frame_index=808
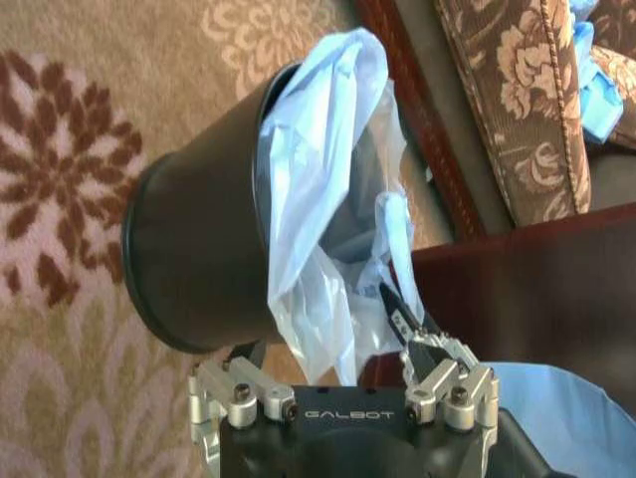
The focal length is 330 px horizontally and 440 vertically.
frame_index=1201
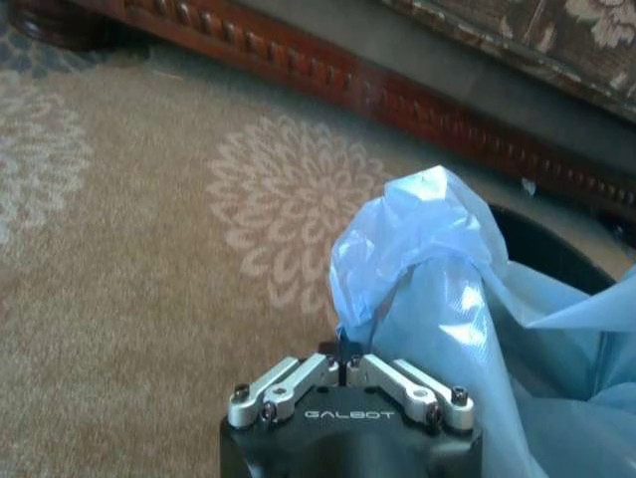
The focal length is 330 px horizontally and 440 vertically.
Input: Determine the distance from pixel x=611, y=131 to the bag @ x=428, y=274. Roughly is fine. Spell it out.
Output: Ninety-three centimetres
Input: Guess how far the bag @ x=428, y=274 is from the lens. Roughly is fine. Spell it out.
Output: Sixteen centimetres
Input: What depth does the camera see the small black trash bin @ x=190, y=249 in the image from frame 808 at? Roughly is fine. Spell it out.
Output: Thirty-three centimetres
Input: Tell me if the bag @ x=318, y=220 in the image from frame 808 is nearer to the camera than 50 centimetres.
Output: Yes
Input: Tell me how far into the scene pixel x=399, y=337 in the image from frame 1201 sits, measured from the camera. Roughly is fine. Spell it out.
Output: Seventeen centimetres
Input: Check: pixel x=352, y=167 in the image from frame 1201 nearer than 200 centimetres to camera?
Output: Yes
